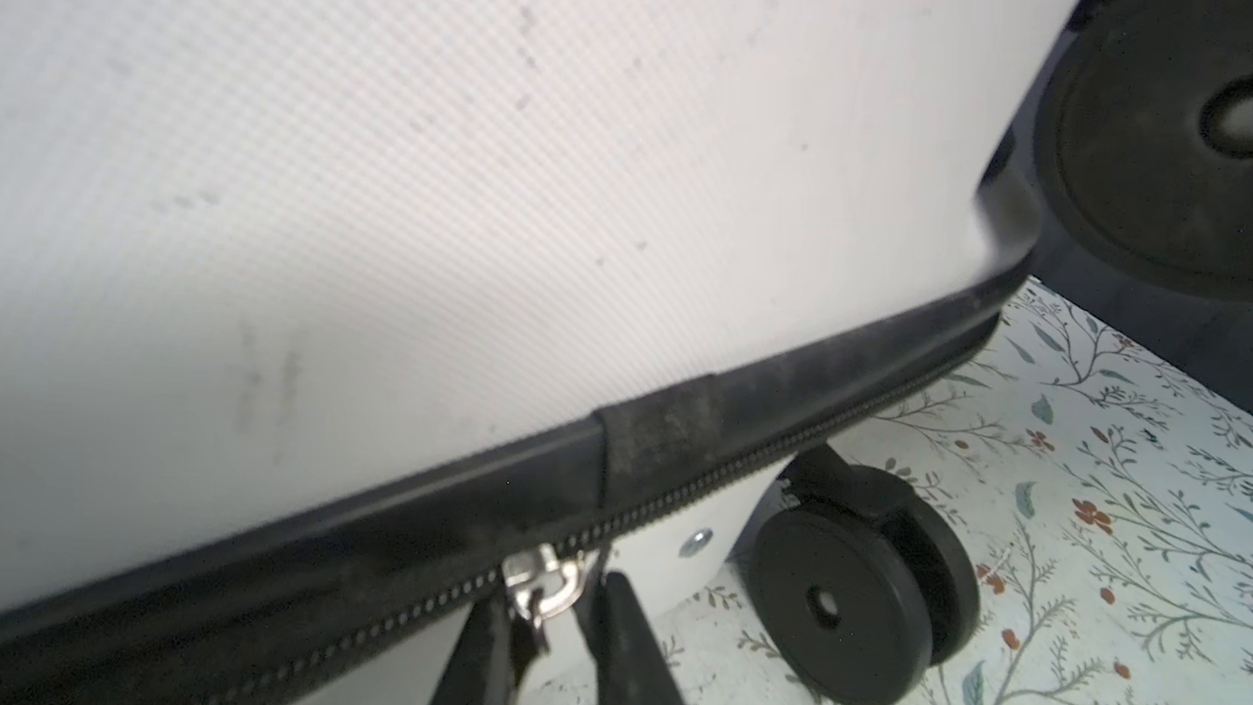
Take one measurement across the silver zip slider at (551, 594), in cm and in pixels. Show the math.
True span ~ 1.2 cm
Edge pixels: (513, 608), (586, 582)
Span in the image = sqrt((586 - 513)**2 + (608 - 582)**2) = 77 px
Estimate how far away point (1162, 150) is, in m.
0.105
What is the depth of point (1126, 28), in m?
0.106
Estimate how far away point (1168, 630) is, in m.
0.257
